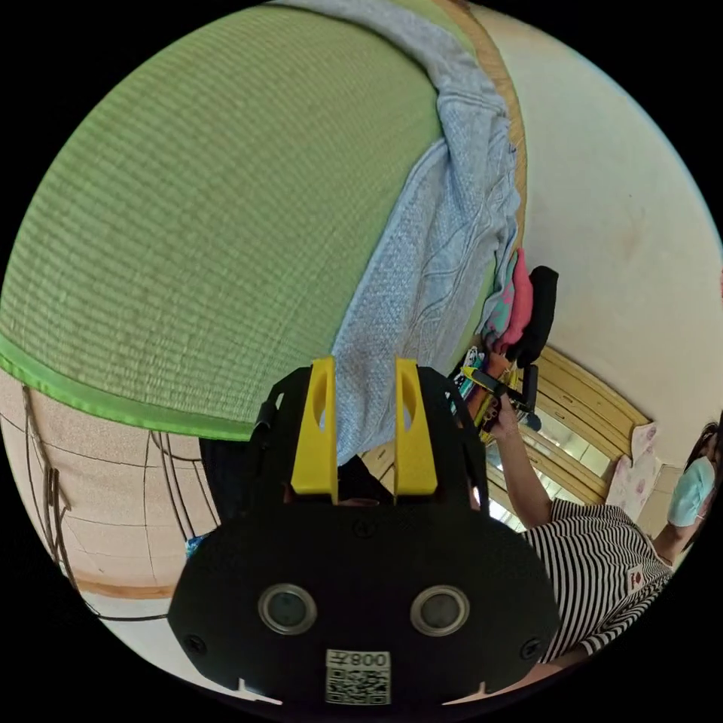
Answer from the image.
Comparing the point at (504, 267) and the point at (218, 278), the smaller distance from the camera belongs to the point at (218, 278).
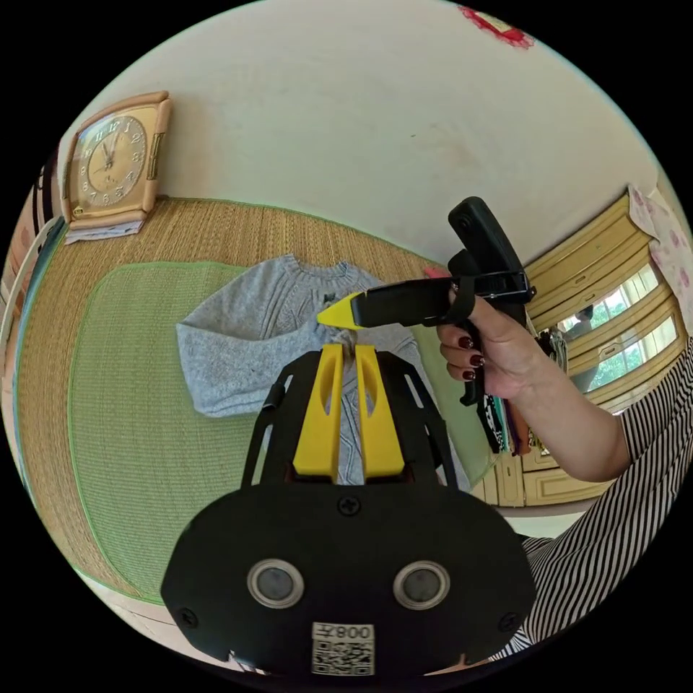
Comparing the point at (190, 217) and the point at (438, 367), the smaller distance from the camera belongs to the point at (190, 217).
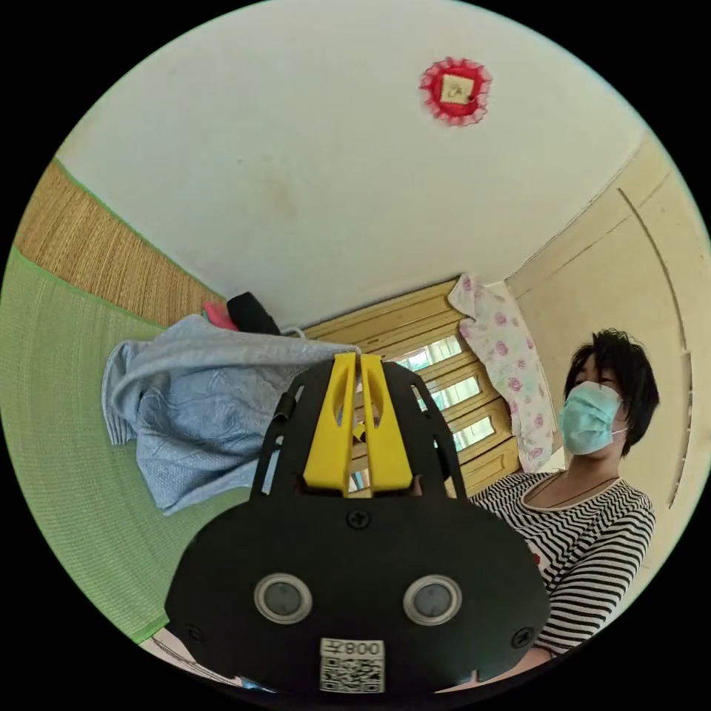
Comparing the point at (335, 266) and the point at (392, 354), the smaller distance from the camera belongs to the point at (335, 266).
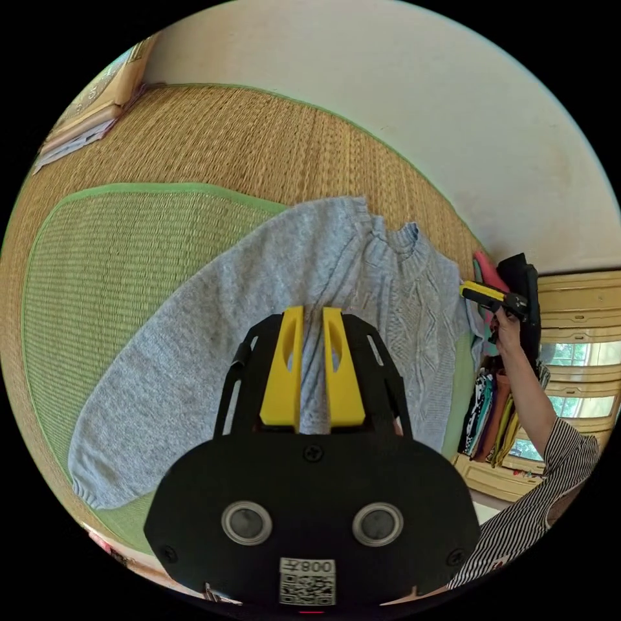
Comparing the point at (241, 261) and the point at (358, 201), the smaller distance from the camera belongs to the point at (241, 261).
